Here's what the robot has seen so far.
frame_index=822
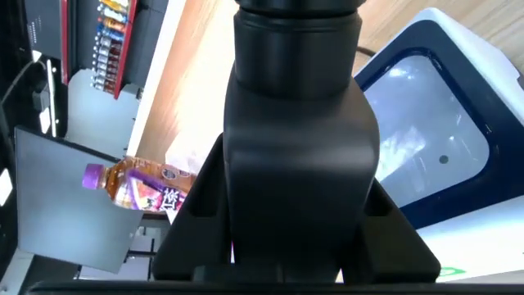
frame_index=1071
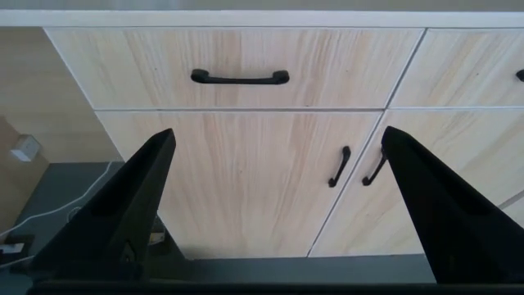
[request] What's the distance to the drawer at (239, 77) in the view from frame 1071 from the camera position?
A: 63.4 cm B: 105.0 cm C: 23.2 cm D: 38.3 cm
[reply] D
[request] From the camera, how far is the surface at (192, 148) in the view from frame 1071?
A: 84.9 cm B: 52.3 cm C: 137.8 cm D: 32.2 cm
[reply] B
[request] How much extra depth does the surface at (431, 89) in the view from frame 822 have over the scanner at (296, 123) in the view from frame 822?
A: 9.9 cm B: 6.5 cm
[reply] B
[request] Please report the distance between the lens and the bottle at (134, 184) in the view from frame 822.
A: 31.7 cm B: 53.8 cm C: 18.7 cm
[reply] A
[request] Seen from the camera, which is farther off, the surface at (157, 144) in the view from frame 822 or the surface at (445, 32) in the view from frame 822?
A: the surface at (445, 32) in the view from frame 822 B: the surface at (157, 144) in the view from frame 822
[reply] B
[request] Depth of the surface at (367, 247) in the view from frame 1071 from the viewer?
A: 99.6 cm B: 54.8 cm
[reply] A
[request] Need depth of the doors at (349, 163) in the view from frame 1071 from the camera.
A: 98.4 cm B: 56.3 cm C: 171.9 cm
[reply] B
